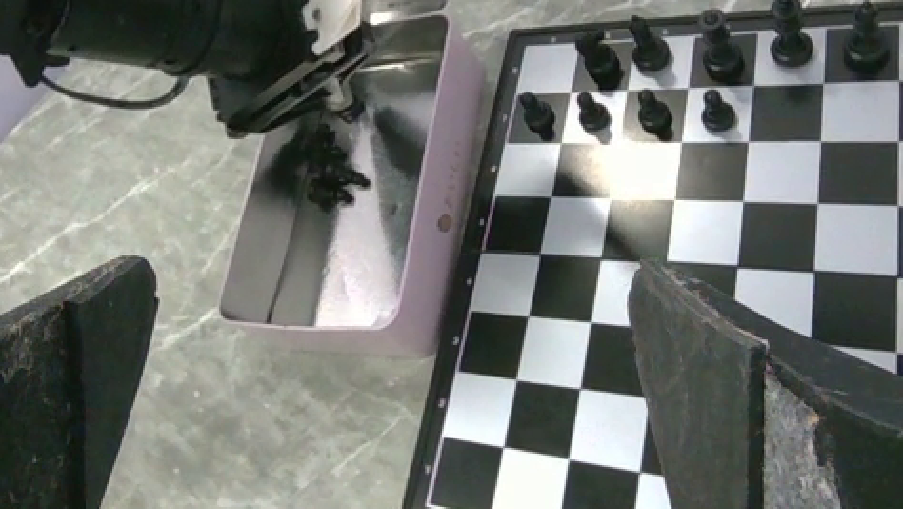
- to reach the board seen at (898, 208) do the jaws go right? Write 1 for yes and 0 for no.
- 1
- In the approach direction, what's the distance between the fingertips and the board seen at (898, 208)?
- 14 cm.
